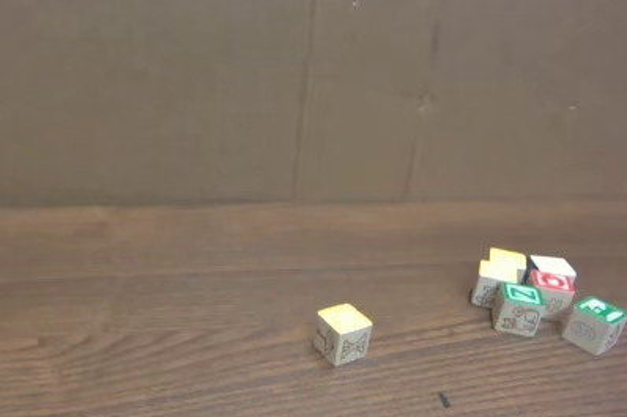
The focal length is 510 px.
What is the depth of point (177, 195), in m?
0.609
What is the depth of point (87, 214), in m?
0.579
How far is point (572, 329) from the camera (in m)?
0.397
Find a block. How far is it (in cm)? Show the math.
Position in the image: (342, 323)
Edges: (338, 364), (346, 303)
Size in the image = √((346 − 338)² + (364 − 303)²) = 62 px
Real size ≈ 4.4 cm
Depth = focal length × real size / size in the image = 510 × 4.4 / 62 = 36.2 cm
